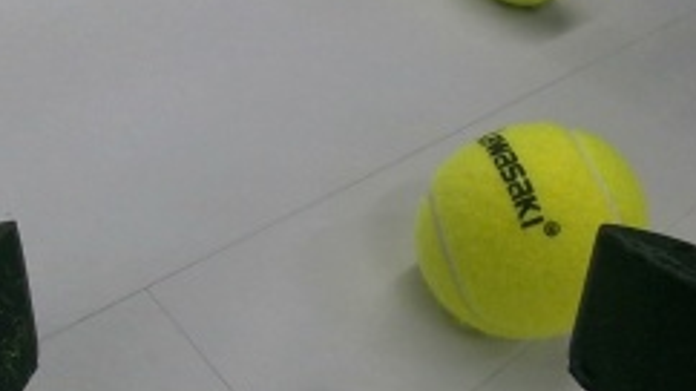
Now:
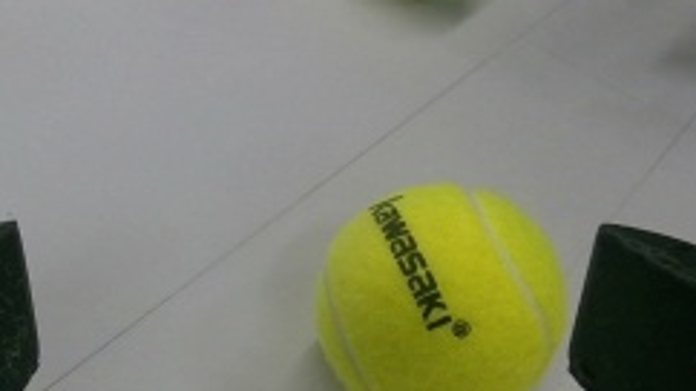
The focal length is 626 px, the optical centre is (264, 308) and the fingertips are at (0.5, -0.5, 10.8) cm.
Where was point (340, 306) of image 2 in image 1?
[443, 212]
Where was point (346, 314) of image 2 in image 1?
[448, 218]
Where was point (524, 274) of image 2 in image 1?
[612, 191]
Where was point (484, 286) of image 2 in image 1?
[576, 193]
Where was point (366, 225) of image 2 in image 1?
[472, 150]
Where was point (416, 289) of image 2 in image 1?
[514, 193]
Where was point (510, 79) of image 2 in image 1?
[604, 84]
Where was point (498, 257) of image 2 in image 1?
[590, 173]
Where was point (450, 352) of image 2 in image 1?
[539, 249]
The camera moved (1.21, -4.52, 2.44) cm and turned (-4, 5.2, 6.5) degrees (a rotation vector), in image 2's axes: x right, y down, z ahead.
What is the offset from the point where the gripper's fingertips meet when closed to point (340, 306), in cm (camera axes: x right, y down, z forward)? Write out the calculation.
Same point in image 1: (443, 212)
Lens distortion: small
With the camera's turn undone = (443, 212) rotated by (4, -5.2, -6.5) degrees = (371, 153)
Parallax in y = 153 - 306 = -153 px
Pixels from centre = 153 - 308 = -155 px
Depth = (focal length × move down - pixels from centre × move ahead) / parallax = (626 × (-4.52) - (-155) × 2.44) / (-153) = (-2829.52 - (-378.2)) / (-153) = -2451.32 / (-153) = 16.0 cm
Right of the camera = (x - centre x) × depth / focal length = (340 - 264) × 16.0 / 626 = 1.9 cm
Down from the camera = (y - centre y) × depth / focal length = (306 - 308) × 16.0 / 626 = -0.1 cm
Offset = (right, down, depth) - fingertips = (1.9, -0.1, 16.0) - (0.5, -0.5, 10.8) = (1.4, 0.4, 5.2) cm
Between the fingers? no
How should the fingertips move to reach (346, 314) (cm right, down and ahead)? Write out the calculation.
Same point in image 1: (448, 218)
Lens distortion: small
With the camera's turn undone = (448, 218) rotated by (4, -5.2, -6.5) degrees = (376, 158)
Parallax in y = 158 - 314 = -156 px
Pixels from centre = 158 - 308 = -150 px
Depth = (focal length × move down - pixels from centre × move ahead) / parallax = (626 × (-4.52) - (-150) × 2.44) / (-156) = (-2829.52 - (-366)) / (-156) = -2463.52 / (-156) = 15.8 cm
Right of the camera = (x - centre x) × depth / focal length = (346 - 264) × 15.8 / 626 = 2.1 cm
Down from the camera = (y - centre y) × depth / focal length = (314 - 308) × 15.8 / 626 = 0.2 cm
Offset = (right, down, depth) - fingertips = (2.1, 0.2, 15.8) - (0.5, -0.5, 10.8) = (1.6, 0.7, 5.0) cm
Between the fingers? no
